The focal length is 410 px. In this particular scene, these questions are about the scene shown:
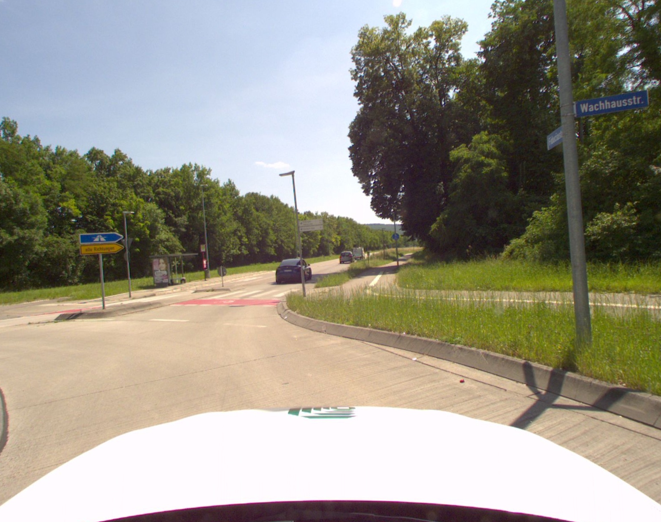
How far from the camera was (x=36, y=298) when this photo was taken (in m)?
26.6

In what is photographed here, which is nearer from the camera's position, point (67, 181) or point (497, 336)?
point (497, 336)

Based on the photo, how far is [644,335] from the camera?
5202 mm

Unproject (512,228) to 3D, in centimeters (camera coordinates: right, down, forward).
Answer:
(1171, -210, 2712)

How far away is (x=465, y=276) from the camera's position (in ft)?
52.4

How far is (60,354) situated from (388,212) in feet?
107

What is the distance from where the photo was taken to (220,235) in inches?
2374

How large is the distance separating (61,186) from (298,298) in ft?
132

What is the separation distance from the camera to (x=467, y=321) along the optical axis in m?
6.09

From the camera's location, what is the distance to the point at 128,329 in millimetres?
10301

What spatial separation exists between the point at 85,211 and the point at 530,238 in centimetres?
4131

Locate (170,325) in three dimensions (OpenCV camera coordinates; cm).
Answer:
(-423, 167, 1078)

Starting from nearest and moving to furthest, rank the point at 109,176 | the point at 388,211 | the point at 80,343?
the point at 80,343, the point at 388,211, the point at 109,176

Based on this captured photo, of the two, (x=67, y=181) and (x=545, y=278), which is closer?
(x=545, y=278)

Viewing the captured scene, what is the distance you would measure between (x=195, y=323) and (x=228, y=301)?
19.3 feet

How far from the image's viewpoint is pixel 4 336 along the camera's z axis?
33.9 ft

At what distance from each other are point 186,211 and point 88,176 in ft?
59.0

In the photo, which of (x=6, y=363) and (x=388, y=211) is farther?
(x=388, y=211)

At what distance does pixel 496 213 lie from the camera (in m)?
27.3

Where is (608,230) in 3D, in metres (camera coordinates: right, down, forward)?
(8.90, -0.97, 13.54)

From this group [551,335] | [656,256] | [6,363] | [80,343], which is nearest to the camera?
[551,335]

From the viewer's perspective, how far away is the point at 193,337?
8556 millimetres

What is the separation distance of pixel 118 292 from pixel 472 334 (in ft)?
85.9
